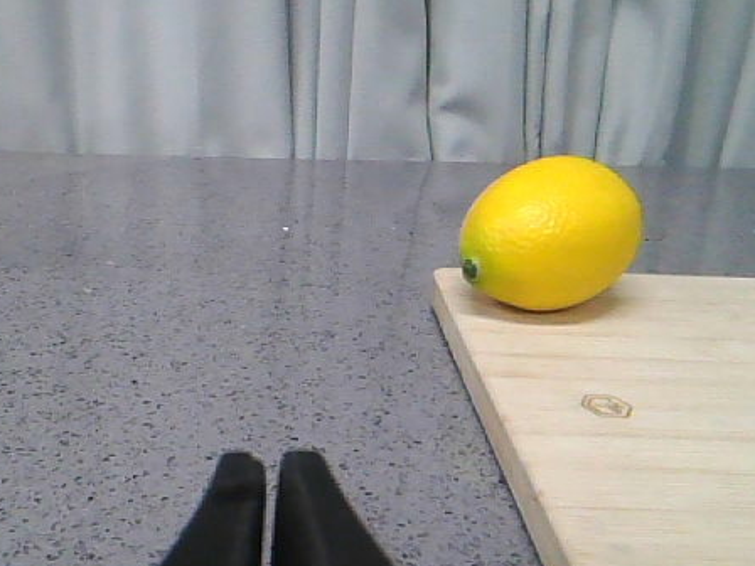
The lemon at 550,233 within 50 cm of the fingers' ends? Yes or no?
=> Yes
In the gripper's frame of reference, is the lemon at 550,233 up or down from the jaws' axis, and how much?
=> Down by 3.4 cm
